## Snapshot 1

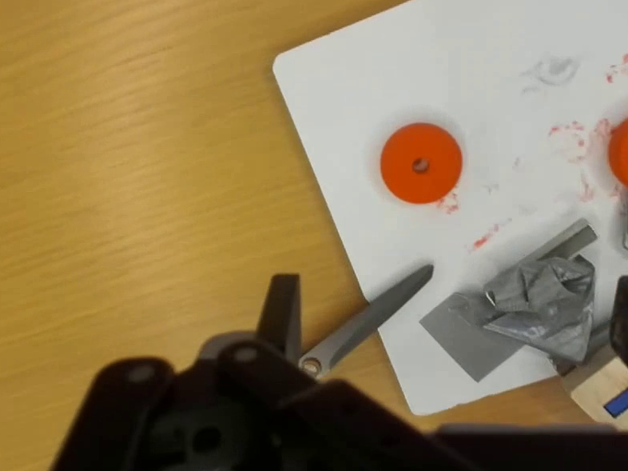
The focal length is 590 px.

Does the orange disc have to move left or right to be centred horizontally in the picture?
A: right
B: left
B

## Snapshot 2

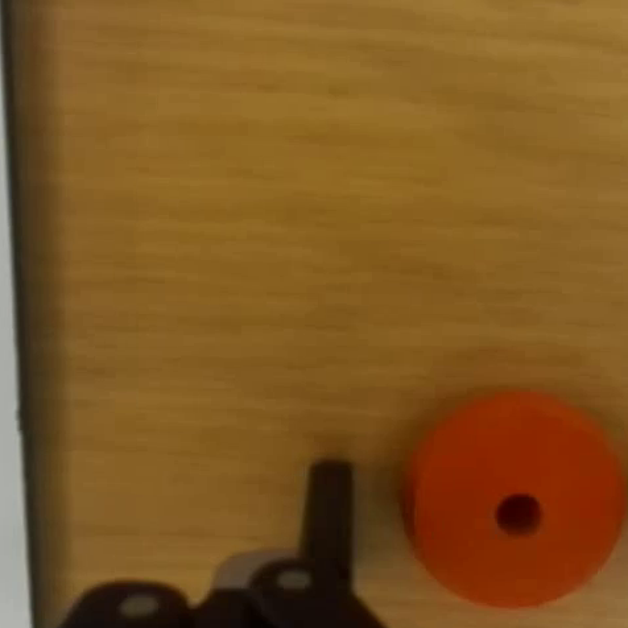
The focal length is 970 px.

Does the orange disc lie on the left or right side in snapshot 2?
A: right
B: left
A

